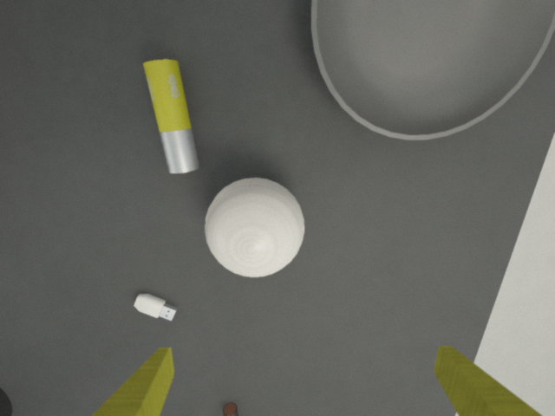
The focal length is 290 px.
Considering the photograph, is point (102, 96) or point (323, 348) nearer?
point (102, 96)

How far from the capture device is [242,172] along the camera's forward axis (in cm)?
22.0

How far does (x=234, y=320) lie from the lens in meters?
0.266

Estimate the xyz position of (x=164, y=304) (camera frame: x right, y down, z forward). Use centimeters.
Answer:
(-9.9, 8.5, 25.5)

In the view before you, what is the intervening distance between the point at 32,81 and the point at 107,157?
0.066 metres

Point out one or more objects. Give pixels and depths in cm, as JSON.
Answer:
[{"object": "bowl", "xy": [427, 59], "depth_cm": 19.0}, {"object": "USB stick", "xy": [154, 306], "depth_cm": 25.0}, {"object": "battery", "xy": [172, 114], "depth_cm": 18.6}, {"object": "ball", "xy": [254, 227], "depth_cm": 16.5}]

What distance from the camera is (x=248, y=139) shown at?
211 mm

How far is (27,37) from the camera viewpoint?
18.8 cm

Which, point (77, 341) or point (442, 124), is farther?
point (77, 341)

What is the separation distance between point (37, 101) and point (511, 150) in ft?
1.120

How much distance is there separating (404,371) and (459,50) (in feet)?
0.929

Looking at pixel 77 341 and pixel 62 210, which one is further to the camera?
pixel 77 341

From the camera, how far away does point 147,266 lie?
0.809 feet

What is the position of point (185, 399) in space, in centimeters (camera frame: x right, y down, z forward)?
(-9.5, 19.8, 30.0)

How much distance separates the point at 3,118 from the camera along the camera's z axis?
8.08 inches

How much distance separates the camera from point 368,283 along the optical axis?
25.4cm

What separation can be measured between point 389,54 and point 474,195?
0.127 m

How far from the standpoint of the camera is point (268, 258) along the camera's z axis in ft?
0.562
